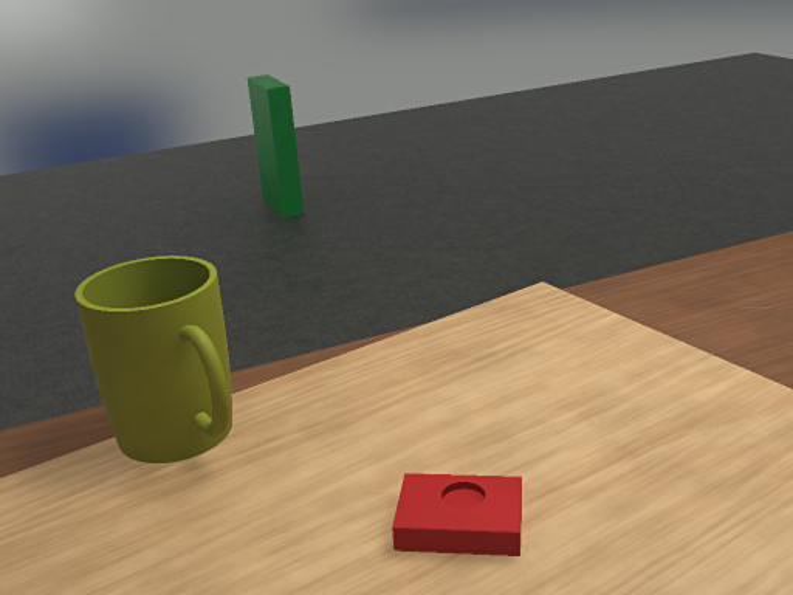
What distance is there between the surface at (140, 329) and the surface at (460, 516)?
21 cm.
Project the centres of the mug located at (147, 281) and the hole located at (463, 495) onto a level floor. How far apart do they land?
22 cm.
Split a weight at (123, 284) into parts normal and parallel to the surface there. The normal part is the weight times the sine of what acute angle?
0°.
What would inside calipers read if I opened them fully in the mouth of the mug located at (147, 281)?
8 cm.
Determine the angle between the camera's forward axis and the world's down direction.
66°.
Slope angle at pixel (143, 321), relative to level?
90°.
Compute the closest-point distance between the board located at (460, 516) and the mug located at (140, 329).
11 cm.
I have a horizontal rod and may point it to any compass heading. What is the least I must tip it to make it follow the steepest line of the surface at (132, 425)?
85°.
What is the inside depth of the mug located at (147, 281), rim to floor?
10 cm.
